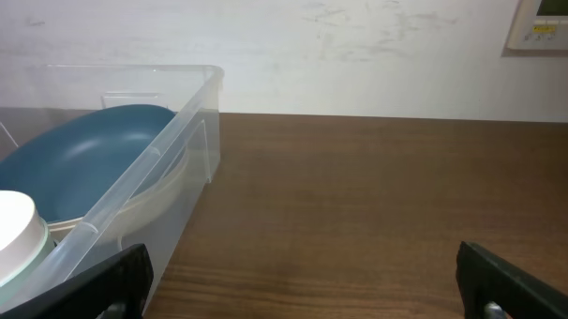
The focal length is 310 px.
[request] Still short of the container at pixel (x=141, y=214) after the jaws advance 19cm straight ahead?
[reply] No
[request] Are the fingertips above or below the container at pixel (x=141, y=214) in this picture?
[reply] Below
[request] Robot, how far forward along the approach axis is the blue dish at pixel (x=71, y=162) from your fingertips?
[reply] 268mm
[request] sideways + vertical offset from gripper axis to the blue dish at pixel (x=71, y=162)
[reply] Left: 289mm / down: 104mm
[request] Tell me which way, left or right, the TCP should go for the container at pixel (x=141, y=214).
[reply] Left
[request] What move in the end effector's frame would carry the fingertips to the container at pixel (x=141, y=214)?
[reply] Left: 118mm / down: 67mm / forward: 113mm
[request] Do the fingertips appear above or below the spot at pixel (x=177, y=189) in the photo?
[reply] Below
